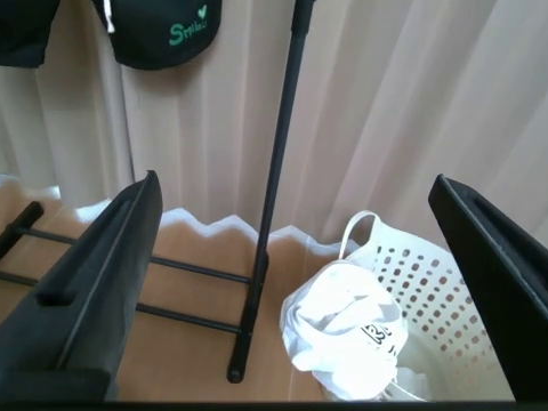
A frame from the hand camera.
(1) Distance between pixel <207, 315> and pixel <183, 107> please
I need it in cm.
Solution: 58.1 centimeters.
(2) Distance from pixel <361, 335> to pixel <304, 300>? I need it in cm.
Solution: 11.8 centimeters.
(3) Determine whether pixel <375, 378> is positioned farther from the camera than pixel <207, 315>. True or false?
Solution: False.
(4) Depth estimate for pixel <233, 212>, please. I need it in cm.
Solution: 126.4 centimeters.
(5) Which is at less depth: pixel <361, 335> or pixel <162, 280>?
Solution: Pixel <361, 335>.
